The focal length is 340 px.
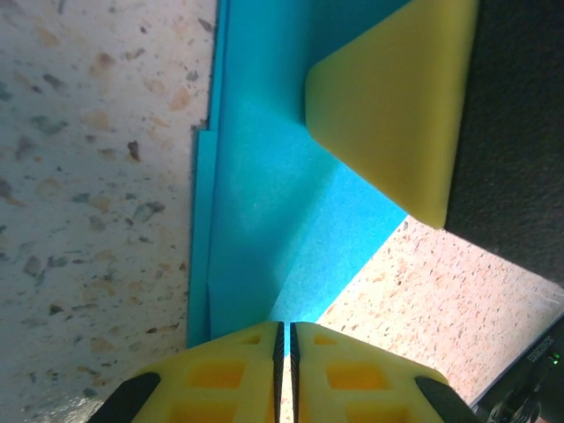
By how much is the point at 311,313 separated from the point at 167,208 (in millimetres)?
58

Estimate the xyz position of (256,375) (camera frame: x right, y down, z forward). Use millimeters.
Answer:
(-5, 30, 62)

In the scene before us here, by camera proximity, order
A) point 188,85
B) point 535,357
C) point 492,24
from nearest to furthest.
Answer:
point 492,24
point 188,85
point 535,357

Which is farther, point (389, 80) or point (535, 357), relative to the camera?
point (535, 357)

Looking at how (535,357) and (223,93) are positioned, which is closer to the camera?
(223,93)

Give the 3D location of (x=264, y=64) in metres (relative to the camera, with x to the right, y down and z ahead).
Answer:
(-0.003, -0.029, 0.069)

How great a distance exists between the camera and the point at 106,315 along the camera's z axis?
69 mm

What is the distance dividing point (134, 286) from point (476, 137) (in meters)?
0.067

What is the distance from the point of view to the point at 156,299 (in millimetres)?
74

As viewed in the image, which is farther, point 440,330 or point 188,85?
point 440,330

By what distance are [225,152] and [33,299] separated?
0.143 feet

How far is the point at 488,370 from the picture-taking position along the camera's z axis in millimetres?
264

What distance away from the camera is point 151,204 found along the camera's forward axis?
0.066m

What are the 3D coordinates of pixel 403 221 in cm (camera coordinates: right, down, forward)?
(4.2, 0.4, 12.0)

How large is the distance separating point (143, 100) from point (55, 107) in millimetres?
13

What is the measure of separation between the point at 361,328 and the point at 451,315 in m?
0.078

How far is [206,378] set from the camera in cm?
7.1

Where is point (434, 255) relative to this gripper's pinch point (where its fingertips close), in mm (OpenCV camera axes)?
(62, -16, 49)

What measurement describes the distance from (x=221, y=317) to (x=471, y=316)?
0.172m

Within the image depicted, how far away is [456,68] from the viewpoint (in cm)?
4.5

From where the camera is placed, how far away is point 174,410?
0.055 meters

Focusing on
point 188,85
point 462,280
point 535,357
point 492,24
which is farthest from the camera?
point 535,357

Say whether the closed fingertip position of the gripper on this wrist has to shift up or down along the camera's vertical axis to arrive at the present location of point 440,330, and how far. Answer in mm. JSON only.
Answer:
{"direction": "down", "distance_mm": 28}

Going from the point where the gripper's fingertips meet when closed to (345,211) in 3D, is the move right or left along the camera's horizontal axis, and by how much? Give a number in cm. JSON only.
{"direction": "right", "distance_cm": 1.7}

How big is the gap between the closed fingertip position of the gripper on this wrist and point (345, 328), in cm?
3.7

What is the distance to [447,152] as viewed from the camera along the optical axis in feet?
0.160

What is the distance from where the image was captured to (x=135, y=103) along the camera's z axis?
5.8cm
